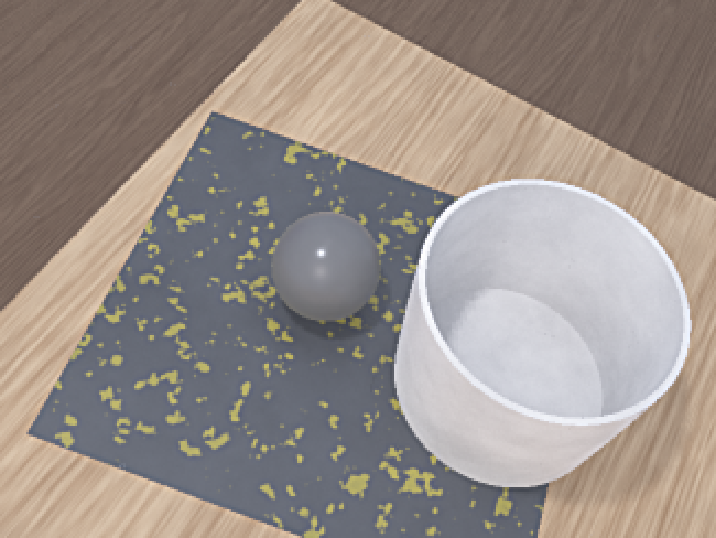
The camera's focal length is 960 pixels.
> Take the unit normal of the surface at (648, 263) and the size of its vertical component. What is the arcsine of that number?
2°
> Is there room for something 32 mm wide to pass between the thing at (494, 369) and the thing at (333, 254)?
no
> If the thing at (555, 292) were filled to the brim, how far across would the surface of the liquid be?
141 mm
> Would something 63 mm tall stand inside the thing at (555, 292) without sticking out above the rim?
yes
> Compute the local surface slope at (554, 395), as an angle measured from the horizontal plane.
0°
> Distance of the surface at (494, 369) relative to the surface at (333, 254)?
131 mm
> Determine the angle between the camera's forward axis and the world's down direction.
32°
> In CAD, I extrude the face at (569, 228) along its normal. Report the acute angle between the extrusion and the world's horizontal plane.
3°
